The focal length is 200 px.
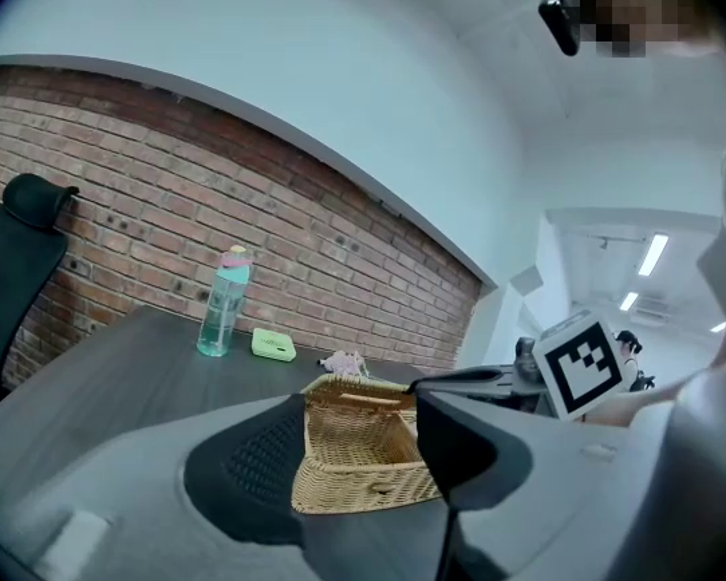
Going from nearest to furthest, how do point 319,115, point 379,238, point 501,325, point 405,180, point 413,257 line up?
1. point 319,115
2. point 405,180
3. point 379,238
4. point 413,257
5. point 501,325

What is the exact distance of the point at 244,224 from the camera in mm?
608

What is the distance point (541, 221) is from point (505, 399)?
5.448 ft

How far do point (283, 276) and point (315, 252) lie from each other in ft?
0.487

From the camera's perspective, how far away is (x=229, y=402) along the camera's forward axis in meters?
0.303

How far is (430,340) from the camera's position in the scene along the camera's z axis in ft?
3.809

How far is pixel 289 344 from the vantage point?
63.5cm

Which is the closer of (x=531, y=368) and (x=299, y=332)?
(x=531, y=368)

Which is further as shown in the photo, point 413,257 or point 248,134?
point 413,257

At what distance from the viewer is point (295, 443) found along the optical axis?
0.079 metres

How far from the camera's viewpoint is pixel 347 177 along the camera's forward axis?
29.78 inches

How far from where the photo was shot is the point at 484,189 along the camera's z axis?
1.044m

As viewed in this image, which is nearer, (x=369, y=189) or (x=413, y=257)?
(x=369, y=189)

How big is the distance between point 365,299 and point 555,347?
0.786 metres

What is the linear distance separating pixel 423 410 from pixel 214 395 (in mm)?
393

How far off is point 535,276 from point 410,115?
132.3 cm

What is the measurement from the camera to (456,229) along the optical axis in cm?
93.5

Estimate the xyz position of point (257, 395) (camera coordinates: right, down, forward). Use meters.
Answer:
(-0.217, 0.215, 0.361)

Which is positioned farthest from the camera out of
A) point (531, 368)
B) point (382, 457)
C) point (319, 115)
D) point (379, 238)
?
point (379, 238)

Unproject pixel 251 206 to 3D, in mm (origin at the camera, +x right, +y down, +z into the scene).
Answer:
(-376, -283, 609)

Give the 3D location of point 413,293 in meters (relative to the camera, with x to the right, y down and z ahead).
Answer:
(0.261, 0.017, 1.029)

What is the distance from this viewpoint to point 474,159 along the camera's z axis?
3.199 ft

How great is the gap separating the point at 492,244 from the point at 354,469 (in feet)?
4.497
